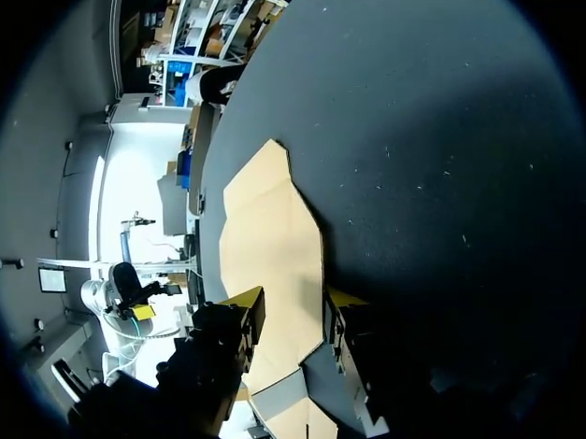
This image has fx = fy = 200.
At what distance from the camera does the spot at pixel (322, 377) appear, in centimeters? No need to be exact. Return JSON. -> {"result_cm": 10}
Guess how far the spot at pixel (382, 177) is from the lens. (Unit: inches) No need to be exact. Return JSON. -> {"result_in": 3}
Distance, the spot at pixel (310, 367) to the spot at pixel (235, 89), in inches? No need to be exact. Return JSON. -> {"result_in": 18}
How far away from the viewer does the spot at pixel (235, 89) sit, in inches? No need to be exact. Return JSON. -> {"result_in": 13}
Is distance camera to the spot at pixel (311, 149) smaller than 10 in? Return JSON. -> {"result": true}
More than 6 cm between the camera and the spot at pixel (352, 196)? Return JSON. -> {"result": true}
